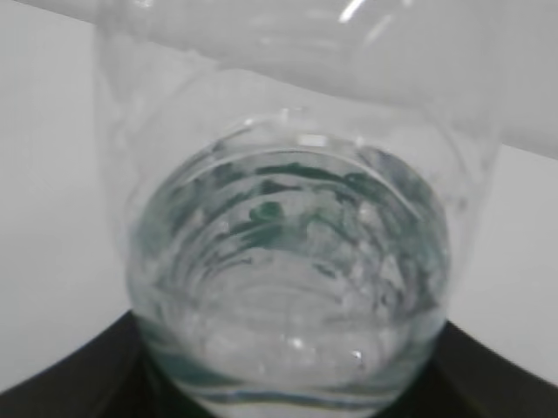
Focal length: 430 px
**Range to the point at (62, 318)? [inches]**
around 8.0 in

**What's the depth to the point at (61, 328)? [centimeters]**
around 19.8 cm

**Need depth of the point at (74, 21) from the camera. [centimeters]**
around 54.3 cm

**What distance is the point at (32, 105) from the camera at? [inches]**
around 14.6 in

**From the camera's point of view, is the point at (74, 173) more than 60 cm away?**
nope

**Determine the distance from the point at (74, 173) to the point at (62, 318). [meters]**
around 0.124 m

